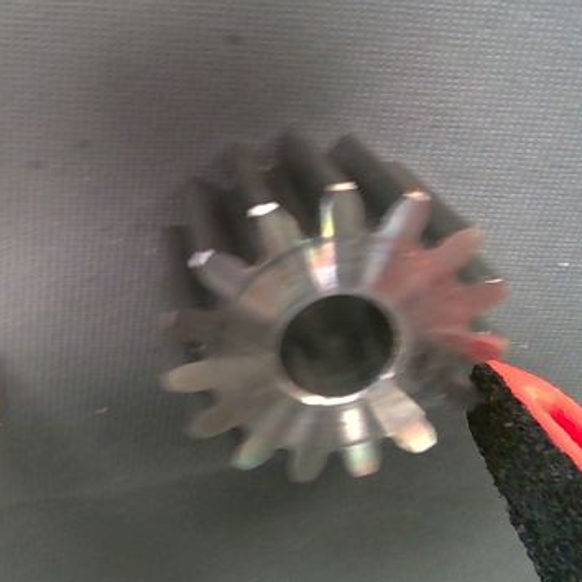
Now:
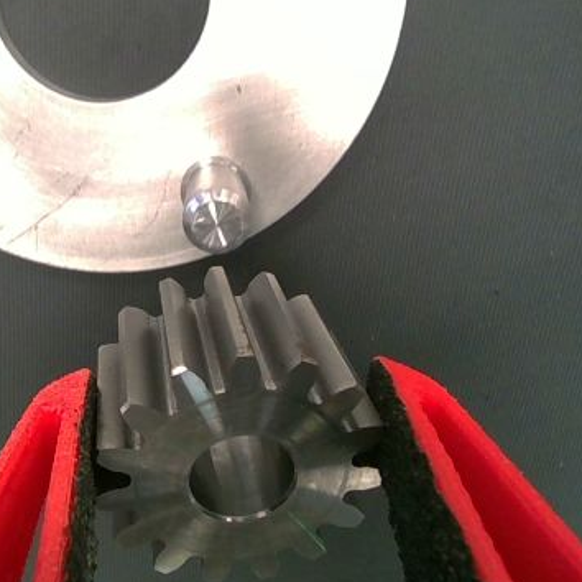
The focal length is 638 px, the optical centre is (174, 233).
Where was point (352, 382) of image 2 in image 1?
on the gripper
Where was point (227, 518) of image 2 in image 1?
moved
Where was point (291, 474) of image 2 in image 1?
on the gripper
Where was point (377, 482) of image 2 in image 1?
on the gripper
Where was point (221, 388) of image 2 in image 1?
moved
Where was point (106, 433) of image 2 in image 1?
on the gripper
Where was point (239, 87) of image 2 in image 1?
out of view
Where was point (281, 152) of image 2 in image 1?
out of view
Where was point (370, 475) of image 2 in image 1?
on the gripper
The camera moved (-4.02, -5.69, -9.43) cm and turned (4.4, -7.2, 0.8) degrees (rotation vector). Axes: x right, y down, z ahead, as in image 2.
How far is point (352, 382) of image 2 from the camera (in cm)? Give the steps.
Match in image 1: it moves with the camera, so can't triangulate
Depth: about 8.4 cm
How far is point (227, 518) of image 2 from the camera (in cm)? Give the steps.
Match in image 1: it moved, so can't triangulate
Depth: about 9.2 cm
